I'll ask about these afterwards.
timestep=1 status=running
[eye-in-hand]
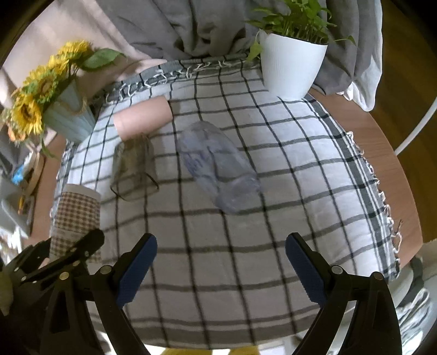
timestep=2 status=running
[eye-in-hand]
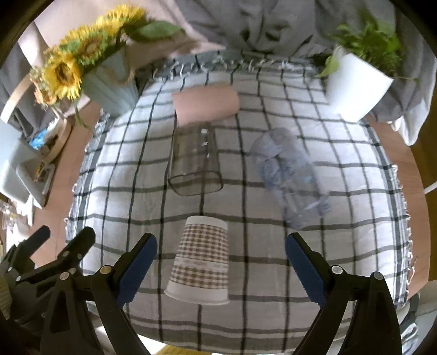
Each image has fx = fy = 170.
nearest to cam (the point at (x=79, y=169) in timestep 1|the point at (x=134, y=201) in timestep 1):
the point at (x=134, y=201) in timestep 1
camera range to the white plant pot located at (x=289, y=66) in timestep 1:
23.3 cm
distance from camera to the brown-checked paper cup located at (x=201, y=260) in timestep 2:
15.4 cm
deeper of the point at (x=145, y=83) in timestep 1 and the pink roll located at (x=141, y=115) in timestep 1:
the point at (x=145, y=83) in timestep 1
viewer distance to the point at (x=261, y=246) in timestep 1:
20.6 cm
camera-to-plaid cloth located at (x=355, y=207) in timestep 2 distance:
20.6 cm
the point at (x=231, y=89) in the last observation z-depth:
24.6 cm
